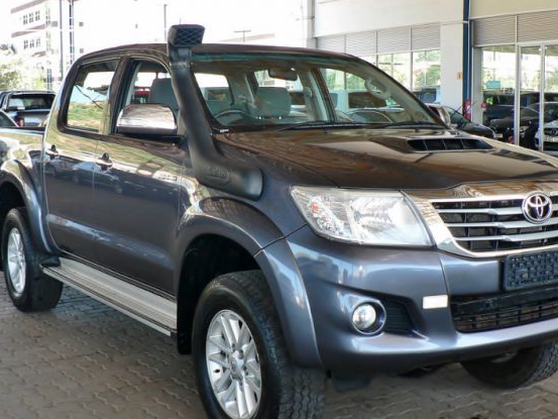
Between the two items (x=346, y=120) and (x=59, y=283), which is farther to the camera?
(x=59, y=283)

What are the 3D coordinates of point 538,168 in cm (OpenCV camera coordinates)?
(121, -19, 417)

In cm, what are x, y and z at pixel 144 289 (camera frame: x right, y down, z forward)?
(-76, 45, 507)

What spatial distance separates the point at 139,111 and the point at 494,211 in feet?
6.12

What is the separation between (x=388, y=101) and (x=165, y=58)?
138 centimetres

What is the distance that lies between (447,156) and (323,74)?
4.71 ft

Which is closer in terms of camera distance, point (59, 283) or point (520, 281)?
point (520, 281)

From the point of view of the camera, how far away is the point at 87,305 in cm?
721

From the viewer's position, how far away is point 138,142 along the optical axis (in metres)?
5.00

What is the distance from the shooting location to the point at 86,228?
563 cm

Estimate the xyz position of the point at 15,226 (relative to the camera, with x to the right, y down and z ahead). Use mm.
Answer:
(-1957, 128, 6709)

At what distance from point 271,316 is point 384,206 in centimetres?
68

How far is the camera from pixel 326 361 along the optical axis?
3.67 meters

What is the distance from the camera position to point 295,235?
3750 mm

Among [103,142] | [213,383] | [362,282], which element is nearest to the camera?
[362,282]

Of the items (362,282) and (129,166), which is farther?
(129,166)

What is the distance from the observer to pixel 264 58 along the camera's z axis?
17.4ft

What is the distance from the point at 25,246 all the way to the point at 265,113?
2.59 meters

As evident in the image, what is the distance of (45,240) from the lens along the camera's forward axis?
634cm

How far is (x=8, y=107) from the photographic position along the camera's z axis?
21.6 meters

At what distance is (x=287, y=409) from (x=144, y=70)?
2.32 meters

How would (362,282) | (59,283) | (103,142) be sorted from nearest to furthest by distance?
1. (362,282)
2. (103,142)
3. (59,283)

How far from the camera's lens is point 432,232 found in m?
3.71
